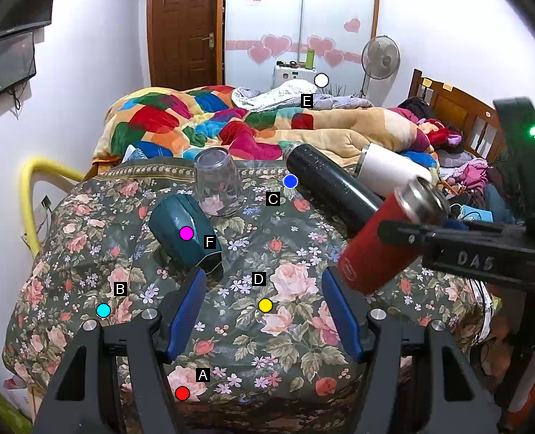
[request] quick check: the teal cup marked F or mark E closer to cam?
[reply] The teal cup marked F
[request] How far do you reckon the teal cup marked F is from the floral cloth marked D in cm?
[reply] 11.7 centimeters
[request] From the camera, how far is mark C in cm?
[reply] 37.9 centimeters
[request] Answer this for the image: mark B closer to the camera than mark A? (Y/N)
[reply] N
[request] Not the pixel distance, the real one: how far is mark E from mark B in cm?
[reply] 232.2 centimeters
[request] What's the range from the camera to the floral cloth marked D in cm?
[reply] 23.1 centimeters
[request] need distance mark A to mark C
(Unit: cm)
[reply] 35.2 centimeters
